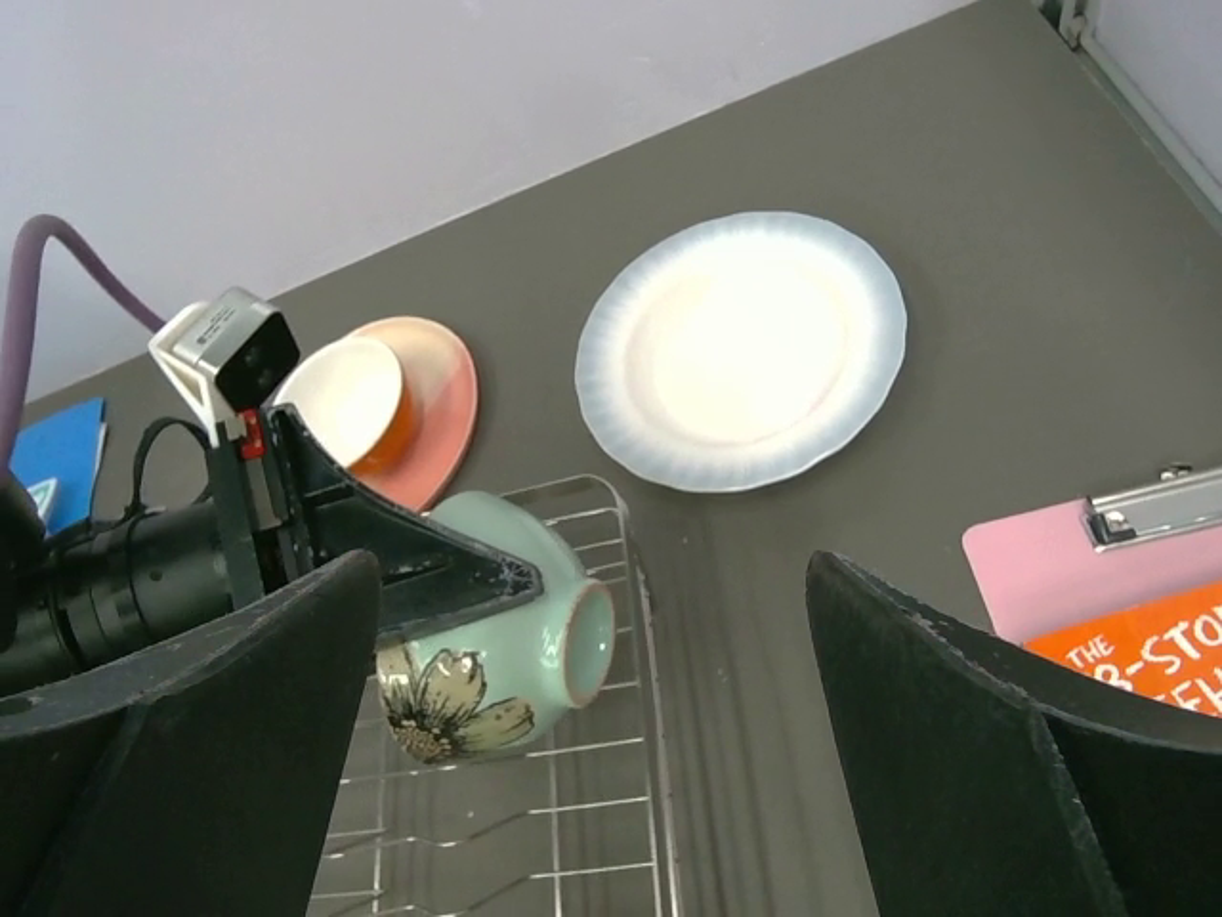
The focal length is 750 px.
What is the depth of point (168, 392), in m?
0.735
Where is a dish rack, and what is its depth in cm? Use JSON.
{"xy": [558, 830], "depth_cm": 41.2}
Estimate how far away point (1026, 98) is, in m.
0.522
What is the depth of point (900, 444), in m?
0.442
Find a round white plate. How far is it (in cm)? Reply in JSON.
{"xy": [739, 352], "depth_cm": 48.9}
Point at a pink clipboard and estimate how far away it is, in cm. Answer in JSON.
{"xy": [1045, 581], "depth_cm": 38.0}
